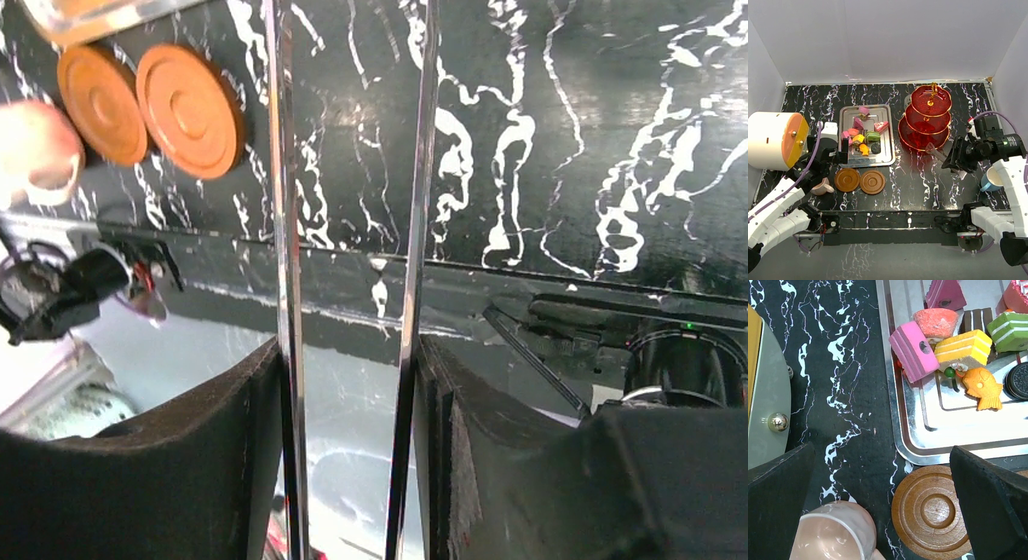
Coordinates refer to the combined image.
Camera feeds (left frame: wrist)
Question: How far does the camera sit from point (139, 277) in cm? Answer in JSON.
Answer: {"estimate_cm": 59.9}

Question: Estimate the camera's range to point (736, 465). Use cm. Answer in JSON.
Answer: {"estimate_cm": 3.1}

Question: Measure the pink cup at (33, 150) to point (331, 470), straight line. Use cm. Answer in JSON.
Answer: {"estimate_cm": 51.4}

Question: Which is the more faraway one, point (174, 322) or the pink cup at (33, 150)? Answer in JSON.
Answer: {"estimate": "point (174, 322)"}

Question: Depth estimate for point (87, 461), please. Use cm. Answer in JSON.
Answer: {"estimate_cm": 4.3}

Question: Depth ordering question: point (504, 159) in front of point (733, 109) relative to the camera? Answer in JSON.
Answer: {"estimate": false}

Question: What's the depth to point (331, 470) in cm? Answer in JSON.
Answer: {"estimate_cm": 65.4}

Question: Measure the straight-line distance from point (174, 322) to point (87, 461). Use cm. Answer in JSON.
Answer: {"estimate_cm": 64.0}

